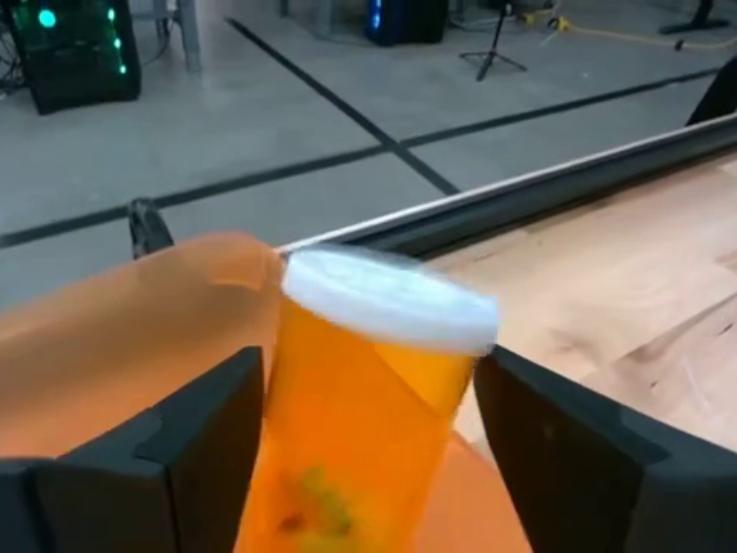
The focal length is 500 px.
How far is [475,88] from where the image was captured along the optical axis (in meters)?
2.894

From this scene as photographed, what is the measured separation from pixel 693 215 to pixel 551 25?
422.9 cm

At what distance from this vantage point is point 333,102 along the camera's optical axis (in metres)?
2.605

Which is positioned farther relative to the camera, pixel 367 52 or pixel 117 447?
pixel 367 52

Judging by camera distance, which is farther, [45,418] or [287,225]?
[287,225]

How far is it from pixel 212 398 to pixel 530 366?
0.188 ft

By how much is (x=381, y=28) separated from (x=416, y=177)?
1.615m

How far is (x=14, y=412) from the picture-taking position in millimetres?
156

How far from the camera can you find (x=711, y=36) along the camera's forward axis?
3863mm

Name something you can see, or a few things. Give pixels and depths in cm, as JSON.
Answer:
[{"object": "black frame rail", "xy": [571, 175], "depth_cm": 33.5}, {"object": "pill bottle", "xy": [349, 415], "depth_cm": 10.0}]

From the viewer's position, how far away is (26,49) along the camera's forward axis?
6.909 feet

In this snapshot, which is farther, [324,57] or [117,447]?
[324,57]

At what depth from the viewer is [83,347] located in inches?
6.28

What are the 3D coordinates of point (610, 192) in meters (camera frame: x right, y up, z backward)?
(0.165, 0.057, -0.354)

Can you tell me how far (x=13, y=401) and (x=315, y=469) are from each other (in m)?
0.116

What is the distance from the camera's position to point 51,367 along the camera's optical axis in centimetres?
15.6

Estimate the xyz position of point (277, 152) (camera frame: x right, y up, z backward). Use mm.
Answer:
(-401, 539, -2152)

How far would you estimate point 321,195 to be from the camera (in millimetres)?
1931
